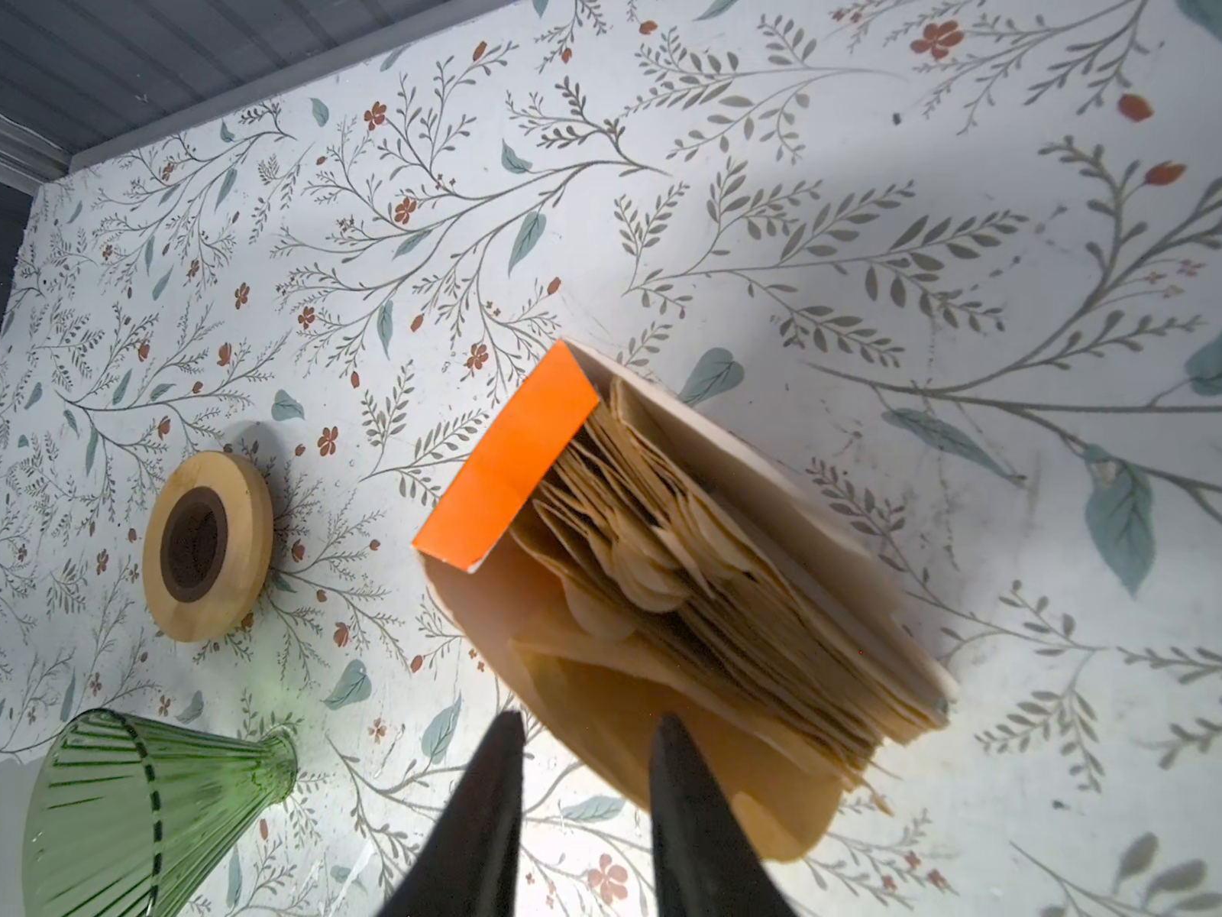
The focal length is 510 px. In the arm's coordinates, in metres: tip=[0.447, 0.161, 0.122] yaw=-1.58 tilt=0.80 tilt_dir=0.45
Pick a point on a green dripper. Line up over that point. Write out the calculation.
Green dripper: at (163, 826)
Spot straight below the gripper: (705, 657)
Gap right in the picture: about -0.186 m
Gap up in the picture: about -0.055 m
Picture right, in the arm's axes = (cos(yaw), sin(yaw)) = (cos(-1.58), sin(-1.58)) = (-0.009, -1.000)
Picture up, in the arm's axes = (-sin(yaw), cos(yaw)) = (1.000, -0.009)
Move = gap right * picture right + gap up * picture up = -0.186 * (-0.009, -1.000) + (-0.055) * (1.000, -0.009) = (-0.053, 0.186) m
Goal = tip + move = (0.447, 0.161) + (-0.053, 0.186) = (0.394, 0.347) m
Length of the move = sqrt((-0.053)^2 + 0.186^2) = 0.193 m
Lined up before the move (within 0.02 m)? 0.193 >= 0.02, so no
